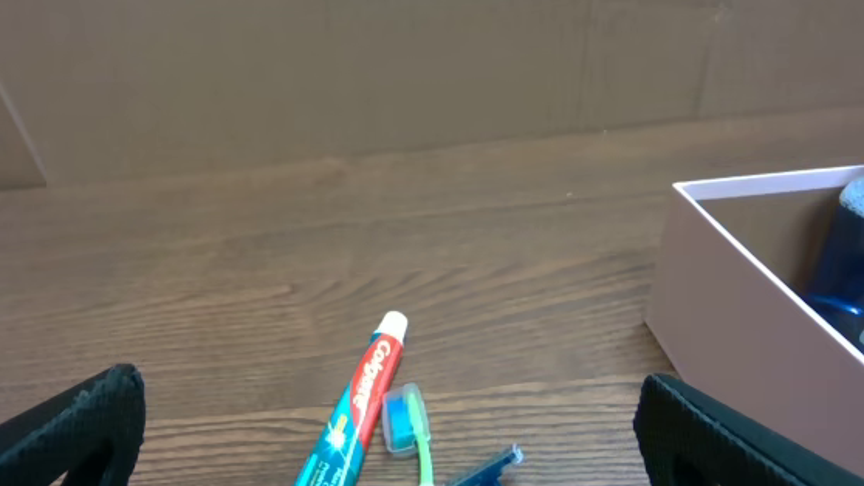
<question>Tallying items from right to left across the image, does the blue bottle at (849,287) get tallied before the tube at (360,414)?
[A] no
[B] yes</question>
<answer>[B] yes</answer>
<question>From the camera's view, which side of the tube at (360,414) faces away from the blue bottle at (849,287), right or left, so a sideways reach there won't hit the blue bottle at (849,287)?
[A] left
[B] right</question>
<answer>[A] left</answer>
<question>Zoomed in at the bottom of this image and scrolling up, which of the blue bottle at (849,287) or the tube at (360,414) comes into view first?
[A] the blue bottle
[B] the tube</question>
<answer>[B] the tube</answer>
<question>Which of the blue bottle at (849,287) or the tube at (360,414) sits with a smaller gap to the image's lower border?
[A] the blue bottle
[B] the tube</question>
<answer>[B] the tube</answer>
